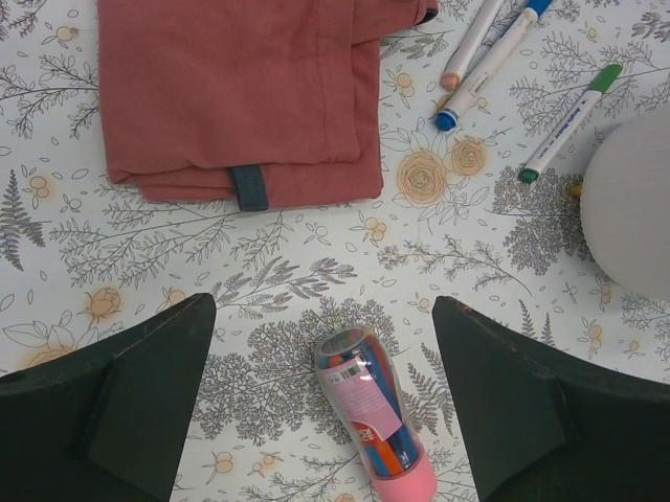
(1) Are my fingertips within 0.1 m of the rust-red cloth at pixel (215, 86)?
Solution: No.
(2) Tell me the gap between the fingertips and the marker at pixel (542, 156). Use m.
Solution: ~0.251 m.
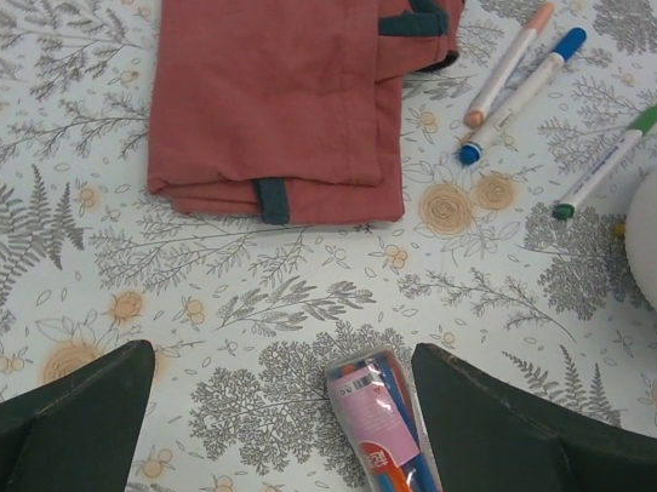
(3) Are my fingertips within 0.9 m of the marker at pixel (644, 121)?
Solution: Yes.
(4) Tell me the gap between the fingertips and the rust-red cloth at pixel (269, 97). Use m.
Solution: ~0.229 m.
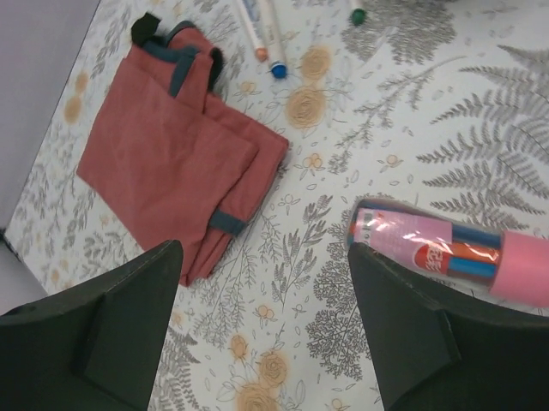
(5) Are my fingertips within 0.12 m of the green-tipped marker?
Solution: No.
(6) Tell me the gap between the fingertips and the rust-red cloth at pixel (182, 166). Use m.
Solution: ~0.217 m.
